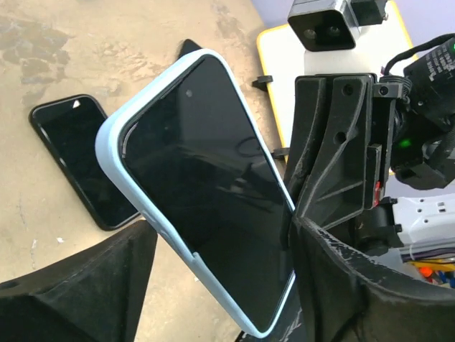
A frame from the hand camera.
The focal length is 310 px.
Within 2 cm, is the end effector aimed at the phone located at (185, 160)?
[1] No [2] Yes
1
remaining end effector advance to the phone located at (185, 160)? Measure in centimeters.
0.7 cm.
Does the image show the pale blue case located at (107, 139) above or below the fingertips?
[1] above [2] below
1
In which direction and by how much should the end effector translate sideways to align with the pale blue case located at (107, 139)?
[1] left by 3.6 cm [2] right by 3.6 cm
1
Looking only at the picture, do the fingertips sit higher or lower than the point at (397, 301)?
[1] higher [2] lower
1
